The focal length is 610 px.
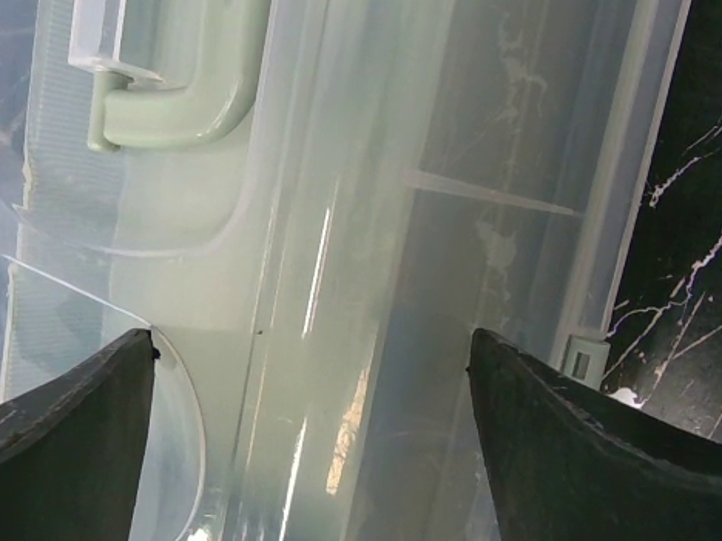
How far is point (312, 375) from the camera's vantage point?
0.120 meters

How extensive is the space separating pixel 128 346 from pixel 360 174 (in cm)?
6.2

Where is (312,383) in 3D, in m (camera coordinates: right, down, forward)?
(-0.010, 0.022, 0.121)

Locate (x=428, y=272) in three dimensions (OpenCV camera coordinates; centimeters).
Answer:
(1.4, 0.0, 12.5)

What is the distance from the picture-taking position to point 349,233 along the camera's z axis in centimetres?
11.6

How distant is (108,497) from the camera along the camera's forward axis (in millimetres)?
109

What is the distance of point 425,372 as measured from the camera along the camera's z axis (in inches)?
5.20

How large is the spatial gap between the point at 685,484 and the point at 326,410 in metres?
0.069

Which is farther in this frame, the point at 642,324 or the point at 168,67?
the point at 642,324

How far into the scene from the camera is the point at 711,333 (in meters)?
0.268

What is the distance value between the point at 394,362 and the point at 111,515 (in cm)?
6.1

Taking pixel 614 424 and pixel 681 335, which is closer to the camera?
pixel 614 424

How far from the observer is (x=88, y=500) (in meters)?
0.099

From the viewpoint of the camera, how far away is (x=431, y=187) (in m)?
0.120

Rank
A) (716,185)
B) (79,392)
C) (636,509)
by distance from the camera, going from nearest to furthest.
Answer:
(636,509)
(79,392)
(716,185)

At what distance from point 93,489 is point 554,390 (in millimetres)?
81

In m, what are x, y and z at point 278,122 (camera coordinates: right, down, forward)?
(-0.017, -0.030, 0.122)

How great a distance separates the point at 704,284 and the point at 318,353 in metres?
0.217

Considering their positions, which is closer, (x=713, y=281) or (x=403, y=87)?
(x=403, y=87)

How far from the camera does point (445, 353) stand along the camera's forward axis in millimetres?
138

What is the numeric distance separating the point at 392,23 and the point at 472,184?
0.127 feet

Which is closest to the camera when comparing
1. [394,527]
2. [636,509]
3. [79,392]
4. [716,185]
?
[636,509]

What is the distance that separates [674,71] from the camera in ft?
0.899
